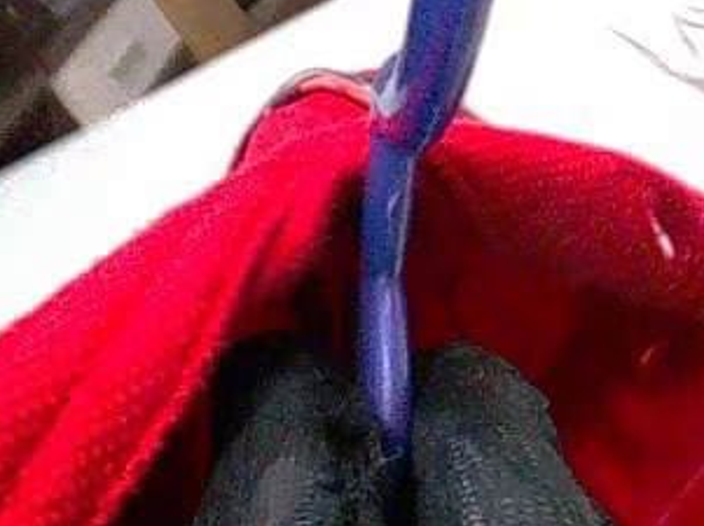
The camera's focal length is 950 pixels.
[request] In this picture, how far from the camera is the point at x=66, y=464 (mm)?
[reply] 67 mm
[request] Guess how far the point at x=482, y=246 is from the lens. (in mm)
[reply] 100 mm
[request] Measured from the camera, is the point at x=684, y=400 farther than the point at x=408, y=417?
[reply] Yes
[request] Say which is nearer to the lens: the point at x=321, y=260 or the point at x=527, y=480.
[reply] The point at x=527, y=480
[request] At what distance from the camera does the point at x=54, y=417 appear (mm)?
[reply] 69 mm
